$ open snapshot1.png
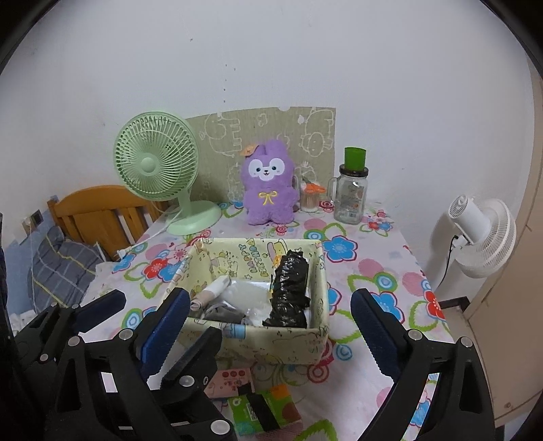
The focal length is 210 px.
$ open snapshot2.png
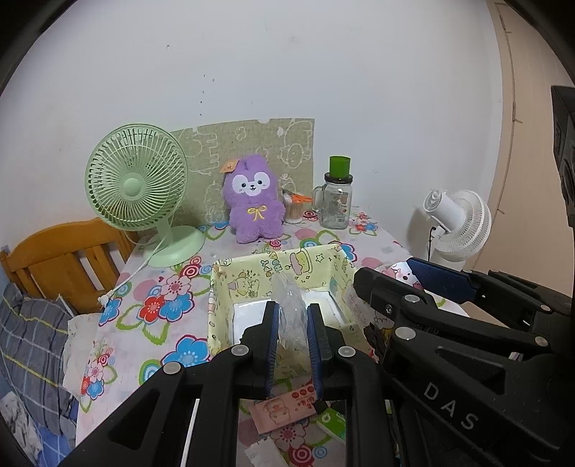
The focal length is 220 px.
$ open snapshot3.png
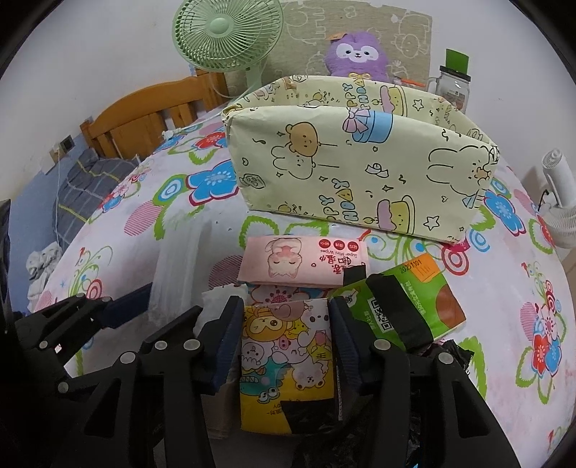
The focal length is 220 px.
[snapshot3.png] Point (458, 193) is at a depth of 11.6cm.
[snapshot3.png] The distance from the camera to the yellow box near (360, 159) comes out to 12.6cm.
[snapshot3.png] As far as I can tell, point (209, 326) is 8.7cm from the camera.
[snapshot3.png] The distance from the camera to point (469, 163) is 9.7cm.
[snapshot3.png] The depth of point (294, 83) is 21.4cm.
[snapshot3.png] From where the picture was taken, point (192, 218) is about 21.0cm away.
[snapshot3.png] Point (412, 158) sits 11.2cm from the camera.
